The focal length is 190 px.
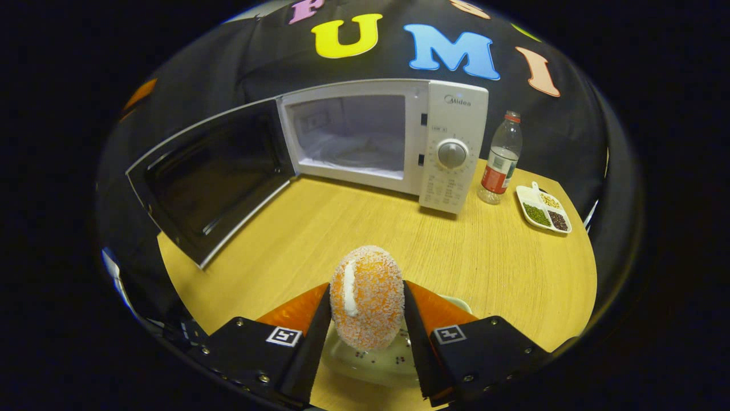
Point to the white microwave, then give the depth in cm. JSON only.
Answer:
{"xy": [450, 148], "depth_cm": 21.4}

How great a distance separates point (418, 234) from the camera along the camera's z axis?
28.4cm

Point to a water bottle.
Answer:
[501,160]

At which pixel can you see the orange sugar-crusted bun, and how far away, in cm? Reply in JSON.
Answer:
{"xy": [367, 297], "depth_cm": 10.5}

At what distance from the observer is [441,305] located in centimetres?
9.6

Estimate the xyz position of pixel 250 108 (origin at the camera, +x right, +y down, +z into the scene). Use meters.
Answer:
(-0.224, -0.222, 0.245)

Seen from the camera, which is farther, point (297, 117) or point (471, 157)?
point (297, 117)

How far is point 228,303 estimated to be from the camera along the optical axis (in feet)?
0.602

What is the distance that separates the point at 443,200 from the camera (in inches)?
11.40

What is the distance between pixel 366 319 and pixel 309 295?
1.76 inches

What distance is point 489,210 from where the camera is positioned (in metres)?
0.314

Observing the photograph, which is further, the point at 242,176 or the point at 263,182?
the point at 263,182

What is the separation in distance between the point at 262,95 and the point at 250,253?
2.625ft

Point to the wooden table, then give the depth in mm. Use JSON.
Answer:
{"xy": [502, 262], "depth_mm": 217}

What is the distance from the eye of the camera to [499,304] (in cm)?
16.5

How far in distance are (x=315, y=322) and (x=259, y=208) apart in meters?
0.337

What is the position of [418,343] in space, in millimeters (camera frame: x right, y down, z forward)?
(27, 78, 67)

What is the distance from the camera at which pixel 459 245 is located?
0.258 metres

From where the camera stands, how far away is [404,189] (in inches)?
13.43

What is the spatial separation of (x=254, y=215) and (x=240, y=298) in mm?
207

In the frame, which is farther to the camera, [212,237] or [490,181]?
[490,181]
